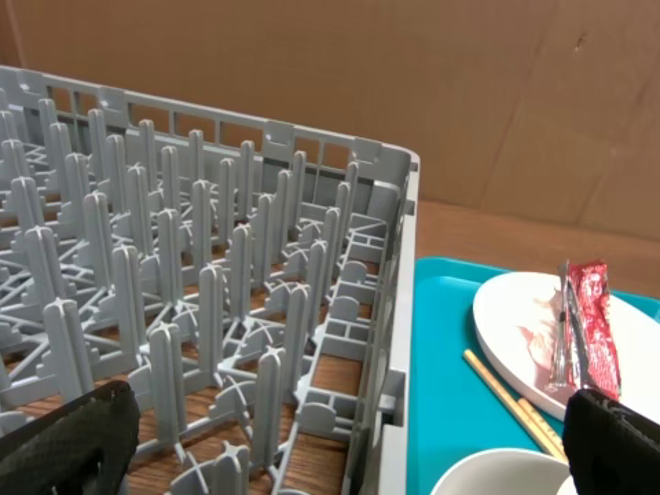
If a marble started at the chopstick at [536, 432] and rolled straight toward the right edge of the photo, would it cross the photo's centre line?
no
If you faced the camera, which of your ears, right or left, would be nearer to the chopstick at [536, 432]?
left
